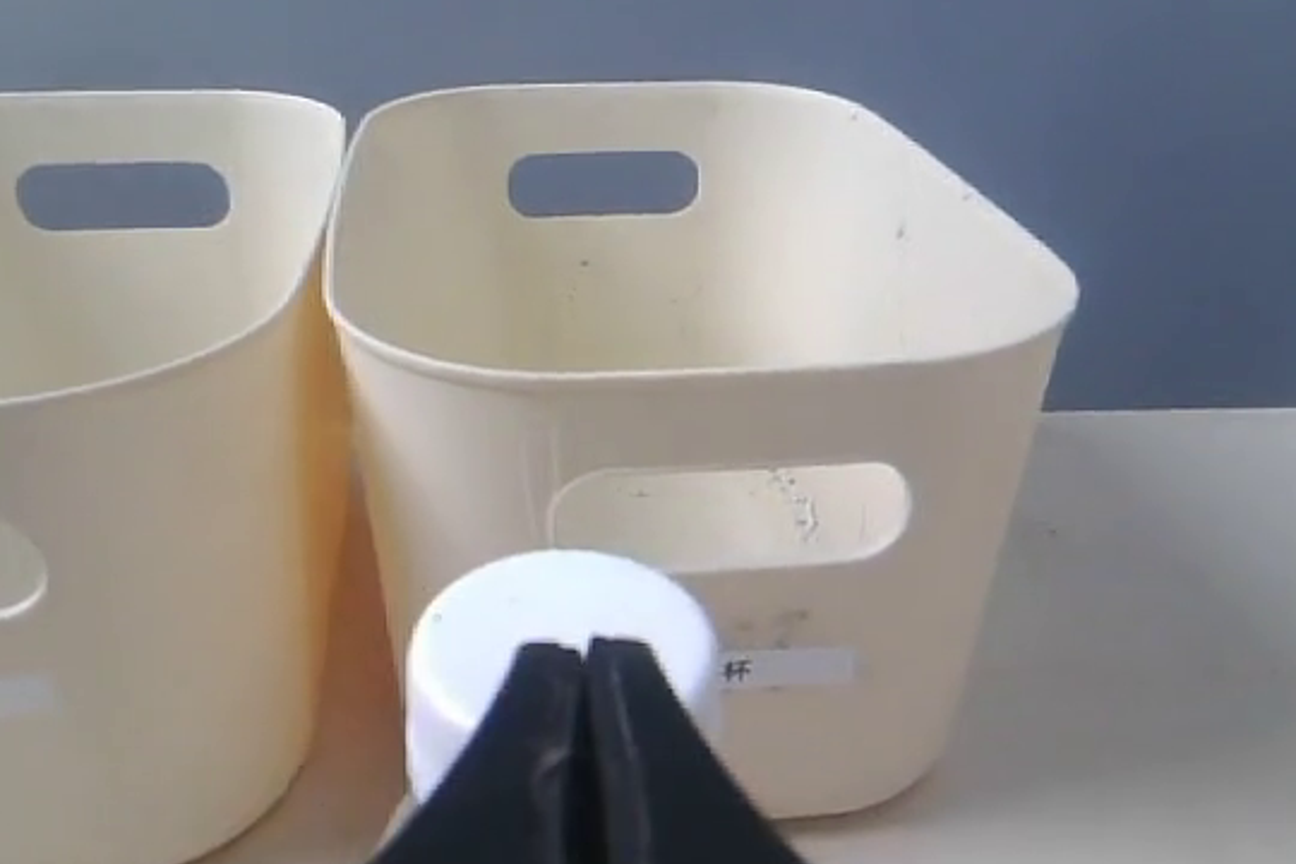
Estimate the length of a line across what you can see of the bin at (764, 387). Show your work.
True size ~ 16.0 cm
Edge pixels: (333, 317), (1005, 515)
Apparent size = sqrt((1005 - 333)**2 + (515 - 317)**2) = 701 px
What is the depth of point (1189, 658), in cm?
37.5
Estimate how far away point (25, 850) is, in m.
0.285
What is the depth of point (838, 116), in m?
0.422
